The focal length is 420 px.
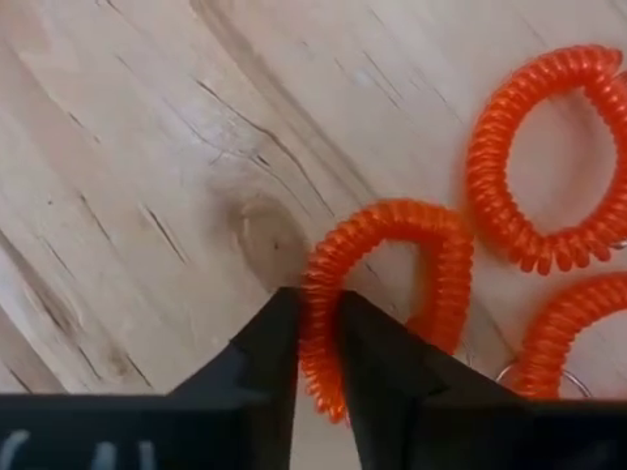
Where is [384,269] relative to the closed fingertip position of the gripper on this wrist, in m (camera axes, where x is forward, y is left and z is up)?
(-0.025, -0.011, 0.013)

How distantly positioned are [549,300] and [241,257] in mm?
61

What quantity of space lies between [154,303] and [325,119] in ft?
0.157

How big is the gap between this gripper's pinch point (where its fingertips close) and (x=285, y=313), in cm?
3.5

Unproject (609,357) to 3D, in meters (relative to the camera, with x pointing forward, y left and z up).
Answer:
(0.087, -0.059, -0.024)

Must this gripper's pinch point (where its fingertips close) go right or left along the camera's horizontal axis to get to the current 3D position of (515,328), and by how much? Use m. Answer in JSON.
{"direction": "right", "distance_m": 0.037}

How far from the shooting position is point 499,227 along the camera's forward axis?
0.084 m

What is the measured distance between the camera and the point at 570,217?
0.086m

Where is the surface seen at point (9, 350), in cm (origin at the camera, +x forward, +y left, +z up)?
(7.5, 5.7, -2.2)

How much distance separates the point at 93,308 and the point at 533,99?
0.298 ft

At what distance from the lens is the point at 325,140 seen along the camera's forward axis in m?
0.081

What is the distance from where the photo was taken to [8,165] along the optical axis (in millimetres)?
76

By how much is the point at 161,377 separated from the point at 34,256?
33 mm

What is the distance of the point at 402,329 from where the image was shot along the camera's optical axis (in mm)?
76

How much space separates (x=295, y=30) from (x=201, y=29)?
0.058 ft

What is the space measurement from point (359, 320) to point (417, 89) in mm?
45

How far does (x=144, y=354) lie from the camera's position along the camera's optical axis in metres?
0.078

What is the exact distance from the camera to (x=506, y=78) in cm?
8.1

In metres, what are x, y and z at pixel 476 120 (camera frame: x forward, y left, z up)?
(0.083, -0.031, 0.022)

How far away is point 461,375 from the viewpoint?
64 mm

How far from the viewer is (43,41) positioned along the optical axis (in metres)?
0.076
